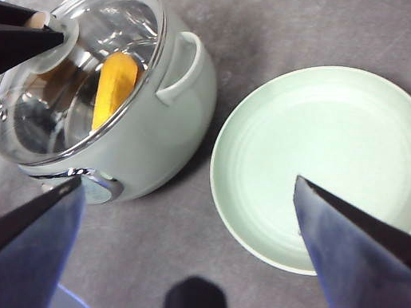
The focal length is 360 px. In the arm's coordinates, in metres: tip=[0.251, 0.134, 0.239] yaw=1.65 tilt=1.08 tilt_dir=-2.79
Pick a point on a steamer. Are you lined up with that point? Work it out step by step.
Steamer: at (167, 125)
Where the gripper would land if it went straight down: (309, 299)
Error right in the picture: about -0.094 m
Error up in the picture: about 0.146 m
Picture right, in the arm's axes = (cos(yaw), sin(yaw)) = (cos(1.65), sin(1.65)) = (-0.079, 0.997)
Picture up, in the arm's axes = (-sin(yaw), cos(yaw)) = (-0.997, -0.079)
Move = error right * picture right + error up * picture up = -0.094 * (-0.079, 0.997) + 0.146 * (-0.997, -0.079) = (-0.138, -0.105) m
Goal = tip + move = (0.251, 0.134) + (-0.138, -0.105) = (0.113, 0.029) m
Distance to move = sqrt((-0.138)^2 + (-0.105)^2) = 0.173 m
Lined up (within 0.02 m)? 0.173 >= 0.02, so no
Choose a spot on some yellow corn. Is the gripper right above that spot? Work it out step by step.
Yellow corn: at (114, 88)
Where the gripper would land if it went straight down: (309, 299)
Error right in the picture: about -0.170 m
Error up in the picture: about 0.224 m
Picture right, in the arm's axes = (cos(yaw), sin(yaw)) = (cos(1.65), sin(1.65)) = (-0.079, 0.997)
Picture up, in the arm's axes = (-sin(yaw), cos(yaw)) = (-0.997, -0.079)
Move = error right * picture right + error up * picture up = -0.170 * (-0.079, 0.997) + 0.224 * (-0.997, -0.079) = (-0.210, -0.187) m
Goal = tip + move = (0.251, 0.134) + (-0.210, -0.187) = (0.041, -0.053) m
Distance to move = sqrt((-0.210)^2 + (-0.187)^2) = 0.281 m
Lined up (within 0.02 m)? 0.281 >= 0.02, so no
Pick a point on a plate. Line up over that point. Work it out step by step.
Plate: at (326, 163)
Where the gripper would land if it went straight down: (309, 299)
Error right in the picture: about 0.039 m
Error up in the picture: about 0.111 m
Picture right, in the arm's axes = (cos(yaw), sin(yaw)) = (cos(1.65), sin(1.65)) = (-0.079, 0.997)
Picture up, in the arm's axes = (-sin(yaw), cos(yaw)) = (-0.997, -0.079)
Move = error right * picture right + error up * picture up = 0.039 * (-0.079, 0.997) + 0.111 * (-0.997, -0.079) = (-0.114, 0.030) m
Goal = tip + move = (0.251, 0.134) + (-0.114, 0.030) = (0.137, 0.164) m
Distance to move = sqrt((-0.114)^2 + 0.030^2) = 0.118 m
Lined up before moving (within 0.02 m)? 0.118 >= 0.02, so no
